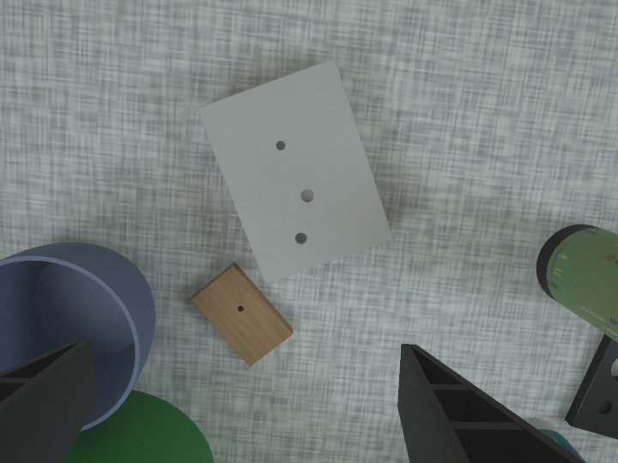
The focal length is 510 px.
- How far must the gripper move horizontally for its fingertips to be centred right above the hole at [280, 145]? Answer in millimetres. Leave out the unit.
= 39
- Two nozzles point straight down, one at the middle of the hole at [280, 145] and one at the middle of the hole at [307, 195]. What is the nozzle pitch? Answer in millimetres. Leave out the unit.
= 34
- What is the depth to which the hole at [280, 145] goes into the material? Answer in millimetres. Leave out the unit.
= 5
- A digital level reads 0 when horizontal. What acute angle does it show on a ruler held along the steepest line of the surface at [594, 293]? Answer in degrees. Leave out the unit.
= 90
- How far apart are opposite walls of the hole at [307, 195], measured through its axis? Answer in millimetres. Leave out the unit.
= 8
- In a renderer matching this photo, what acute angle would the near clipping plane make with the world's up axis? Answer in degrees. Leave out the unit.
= 78
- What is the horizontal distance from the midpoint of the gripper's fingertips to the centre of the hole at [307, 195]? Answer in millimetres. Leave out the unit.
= 21
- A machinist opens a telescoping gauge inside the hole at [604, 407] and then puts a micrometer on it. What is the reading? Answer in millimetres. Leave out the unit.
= 11
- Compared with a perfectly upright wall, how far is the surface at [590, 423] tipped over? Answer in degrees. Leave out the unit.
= 90
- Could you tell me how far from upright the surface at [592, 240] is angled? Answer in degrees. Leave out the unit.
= 0
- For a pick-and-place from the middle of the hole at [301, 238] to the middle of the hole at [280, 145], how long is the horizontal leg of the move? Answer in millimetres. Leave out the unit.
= 59
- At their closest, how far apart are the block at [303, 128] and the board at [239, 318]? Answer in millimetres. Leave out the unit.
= 13
